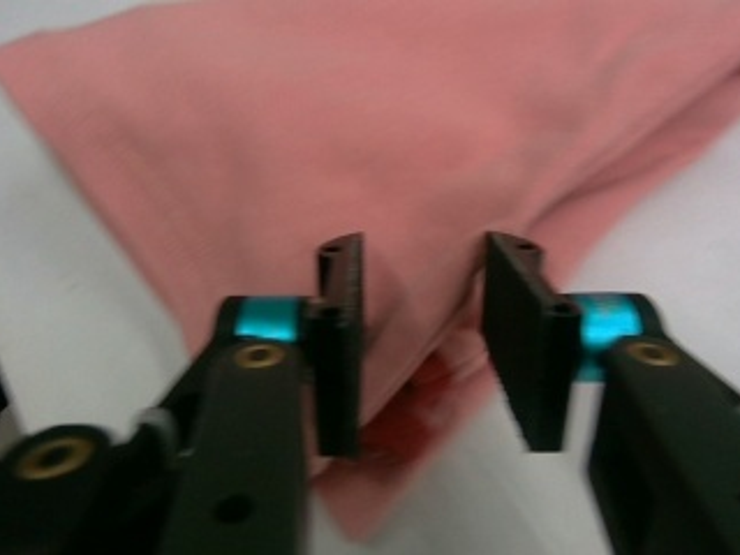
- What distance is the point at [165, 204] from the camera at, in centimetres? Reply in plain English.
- Estimated at 13.1 cm.
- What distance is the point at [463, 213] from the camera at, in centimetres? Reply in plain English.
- Estimated at 11.5 cm.
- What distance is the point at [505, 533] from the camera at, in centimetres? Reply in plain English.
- Estimated at 11.3 cm.
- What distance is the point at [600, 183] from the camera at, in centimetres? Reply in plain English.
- Estimated at 12.2 cm.
